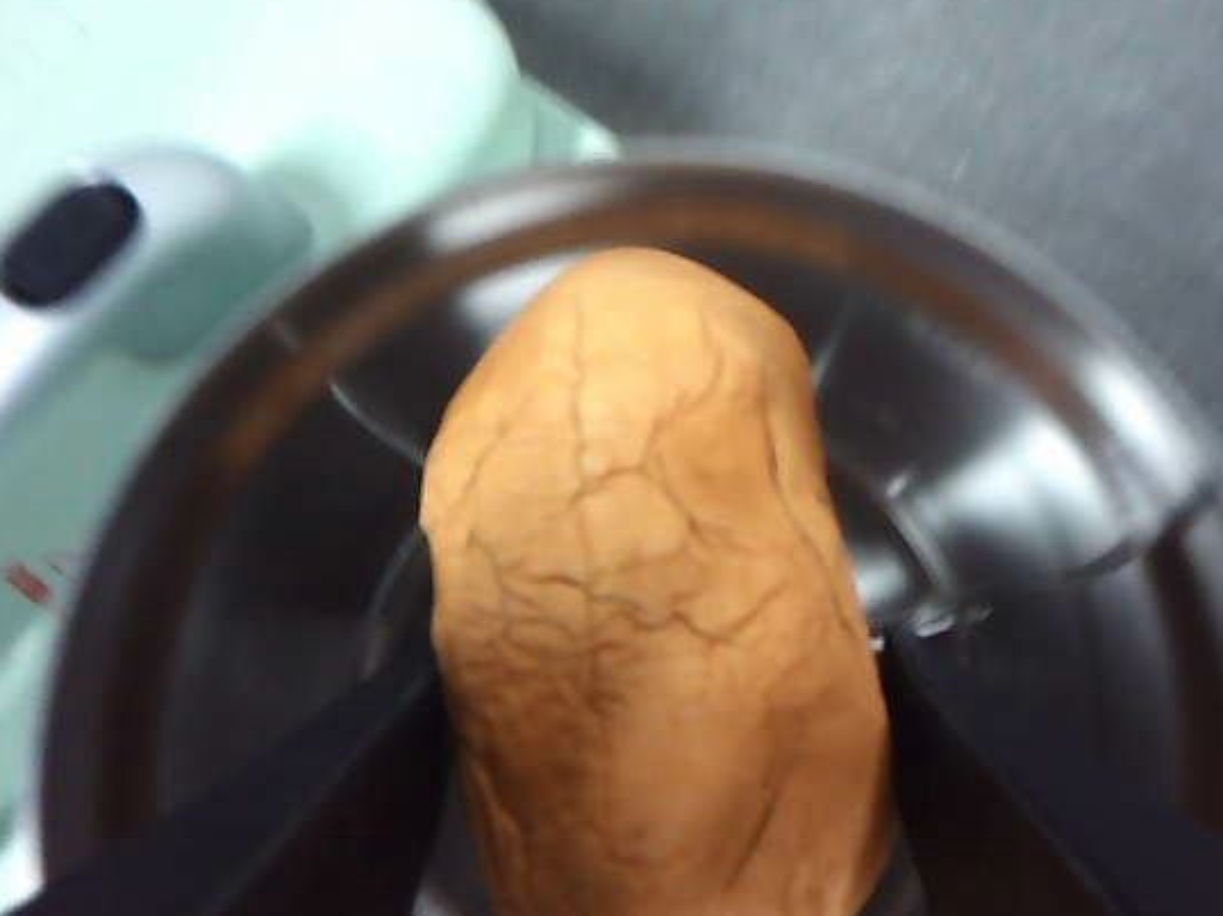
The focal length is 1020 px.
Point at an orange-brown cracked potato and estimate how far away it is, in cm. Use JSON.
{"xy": [644, 603], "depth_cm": 10.7}
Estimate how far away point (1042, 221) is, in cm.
29.0
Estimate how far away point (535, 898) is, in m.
0.103
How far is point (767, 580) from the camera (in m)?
0.108
